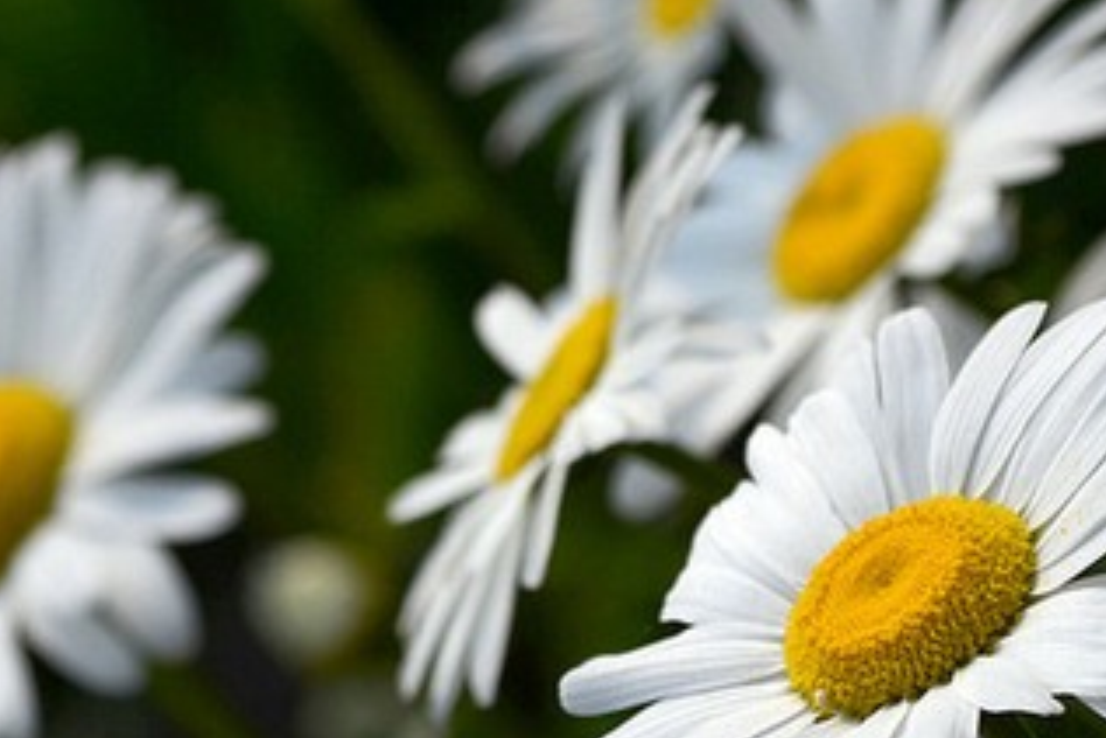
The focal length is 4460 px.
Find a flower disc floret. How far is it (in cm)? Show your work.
Pixel: (908, 603)
Opposite edges: (792, 687), (1023, 519)
Size in the image = √((1023 - 792)² + (687 - 519)²) = 286 px
True size ≈ 1.9 cm
Distance = focal length · true size / size in the image = 4460 · 1.9 / 286 = 29.6 cm
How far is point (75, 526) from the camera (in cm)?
38.4
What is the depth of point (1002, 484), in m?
0.301
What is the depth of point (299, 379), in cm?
53.3
